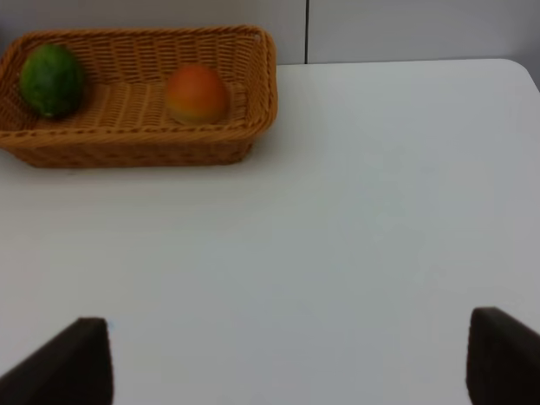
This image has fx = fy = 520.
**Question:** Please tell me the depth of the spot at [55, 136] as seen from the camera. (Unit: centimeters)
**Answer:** The camera is 48.1 cm from the spot at [55, 136].

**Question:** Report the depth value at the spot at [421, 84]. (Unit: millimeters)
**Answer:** Roughly 635 mm from the viewpoint.

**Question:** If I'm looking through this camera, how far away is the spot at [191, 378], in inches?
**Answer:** Its depth is about 15.1 in.

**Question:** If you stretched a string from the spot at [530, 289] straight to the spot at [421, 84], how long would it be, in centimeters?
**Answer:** About 29.9 cm.

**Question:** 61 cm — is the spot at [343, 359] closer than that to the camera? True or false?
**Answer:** true

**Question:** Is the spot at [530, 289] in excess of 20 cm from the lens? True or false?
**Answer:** true

